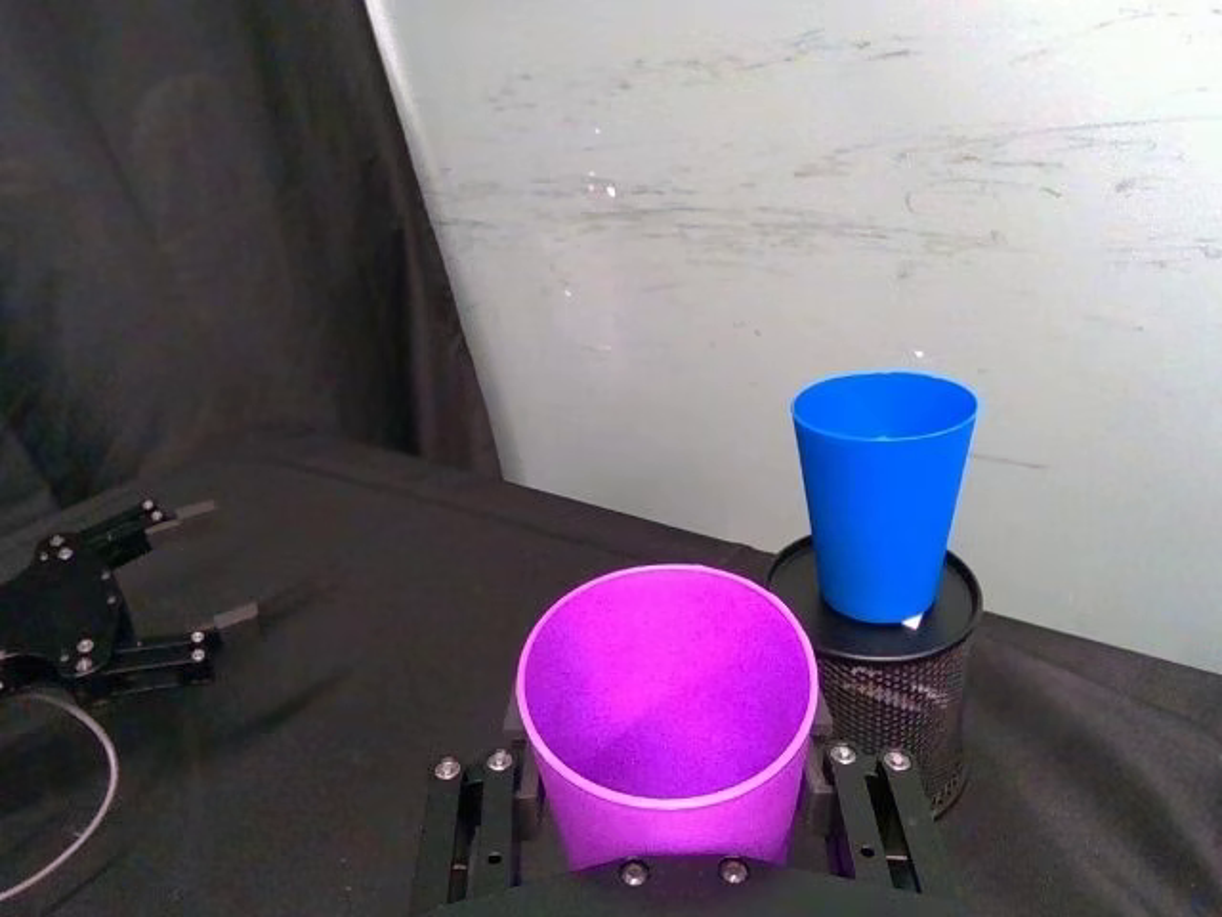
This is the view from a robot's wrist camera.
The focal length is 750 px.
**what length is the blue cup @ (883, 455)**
About 10 cm.

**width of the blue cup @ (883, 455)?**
About 5 cm.

